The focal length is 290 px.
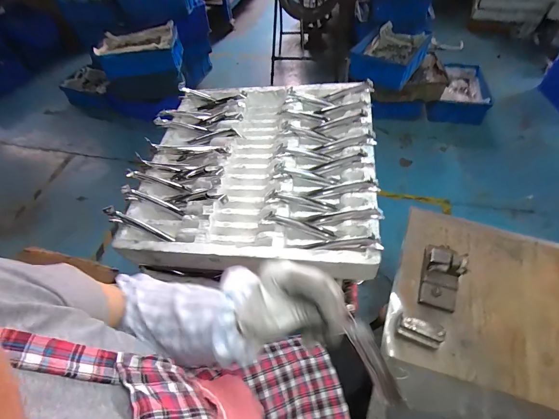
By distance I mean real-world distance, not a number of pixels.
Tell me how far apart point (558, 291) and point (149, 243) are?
0.817 metres

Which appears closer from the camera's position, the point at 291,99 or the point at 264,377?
the point at 264,377

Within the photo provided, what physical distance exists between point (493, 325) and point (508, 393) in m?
0.108

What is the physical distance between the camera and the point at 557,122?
182.4 cm

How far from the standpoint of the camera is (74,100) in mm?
2209

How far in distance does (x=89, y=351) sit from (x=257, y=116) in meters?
0.728

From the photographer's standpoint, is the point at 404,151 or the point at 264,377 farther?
the point at 404,151

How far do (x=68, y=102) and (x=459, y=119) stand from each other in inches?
109.25

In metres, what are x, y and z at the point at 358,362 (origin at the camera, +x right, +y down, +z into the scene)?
(0.160, 0.309, 0.594)

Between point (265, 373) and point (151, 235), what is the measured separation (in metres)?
0.366

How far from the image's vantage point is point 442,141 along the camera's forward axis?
1769mm

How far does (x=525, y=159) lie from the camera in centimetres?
169.0

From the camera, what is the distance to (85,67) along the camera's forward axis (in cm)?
227.2

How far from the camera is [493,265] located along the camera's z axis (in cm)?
60.9

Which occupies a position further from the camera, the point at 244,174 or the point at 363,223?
the point at 244,174

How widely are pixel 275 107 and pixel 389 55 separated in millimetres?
1262

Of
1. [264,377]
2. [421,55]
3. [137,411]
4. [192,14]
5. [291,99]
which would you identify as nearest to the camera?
[137,411]

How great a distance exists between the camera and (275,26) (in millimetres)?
2453

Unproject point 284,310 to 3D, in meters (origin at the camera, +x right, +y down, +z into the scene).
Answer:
(0.005, 0.095, 0.275)

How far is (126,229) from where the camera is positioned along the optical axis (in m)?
0.635

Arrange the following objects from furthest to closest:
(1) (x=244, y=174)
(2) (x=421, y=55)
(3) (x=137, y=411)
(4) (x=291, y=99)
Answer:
(2) (x=421, y=55) > (4) (x=291, y=99) > (1) (x=244, y=174) > (3) (x=137, y=411)

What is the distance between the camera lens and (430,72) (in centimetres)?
187.5

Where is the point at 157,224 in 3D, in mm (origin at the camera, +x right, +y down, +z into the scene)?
(-278, 33, 671)
